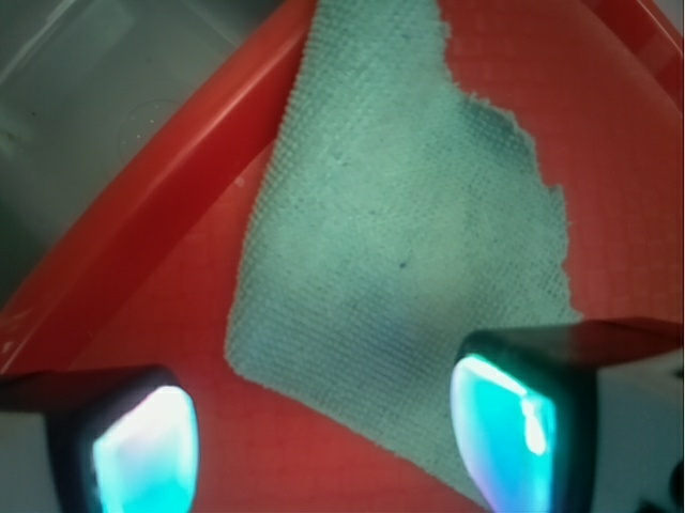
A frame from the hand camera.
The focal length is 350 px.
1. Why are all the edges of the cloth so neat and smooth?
They aren't all neat; one is jagged.
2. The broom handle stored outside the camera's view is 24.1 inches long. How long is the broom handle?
24.1 inches
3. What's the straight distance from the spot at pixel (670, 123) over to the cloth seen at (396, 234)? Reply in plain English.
Best guess: 0.100 m.
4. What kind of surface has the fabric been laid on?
It is on a red, tray-like surface with a raised rim and a faint grid texture.
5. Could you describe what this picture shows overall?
A pale green, woven-looking piece of cloth with one ragged edge lies on a red surface with a raised rim. Two dark gripper fingers with shiny, bluish glowing pads reach in from the bottom corners. Beyond the rim, at the upper left, there is a greyish, glossy area.
